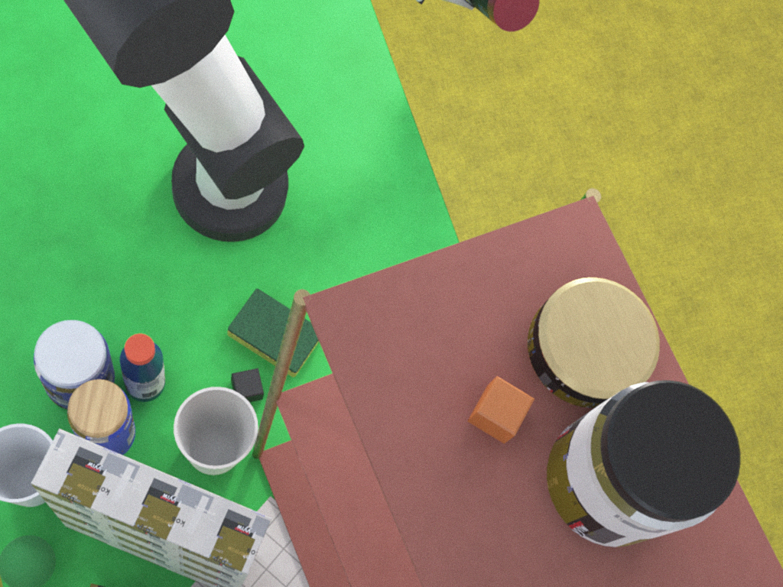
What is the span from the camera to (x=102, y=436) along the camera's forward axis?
1103mm

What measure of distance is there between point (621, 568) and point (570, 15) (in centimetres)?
174.9

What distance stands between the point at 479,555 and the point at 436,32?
1.656m

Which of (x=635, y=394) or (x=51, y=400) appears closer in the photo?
(x=635, y=394)

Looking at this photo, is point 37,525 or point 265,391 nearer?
point 37,525

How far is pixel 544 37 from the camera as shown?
2.243 meters

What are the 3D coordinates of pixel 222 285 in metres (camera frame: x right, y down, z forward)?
(-0.203, -0.010, 1.307)

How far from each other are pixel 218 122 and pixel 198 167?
8.17 inches

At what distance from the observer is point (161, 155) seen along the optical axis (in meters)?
1.350

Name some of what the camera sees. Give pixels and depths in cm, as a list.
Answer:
- jar (71,359): 113.8 cm

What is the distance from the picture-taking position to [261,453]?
1224mm

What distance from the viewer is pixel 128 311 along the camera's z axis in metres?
1.277

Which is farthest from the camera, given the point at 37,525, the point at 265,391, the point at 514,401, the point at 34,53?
the point at 34,53

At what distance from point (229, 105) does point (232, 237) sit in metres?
0.295

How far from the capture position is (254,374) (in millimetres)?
1246

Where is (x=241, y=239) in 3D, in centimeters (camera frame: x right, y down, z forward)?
(-18.2, -6.5, 132.1)

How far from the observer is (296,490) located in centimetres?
123.6

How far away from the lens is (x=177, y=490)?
3.098 ft
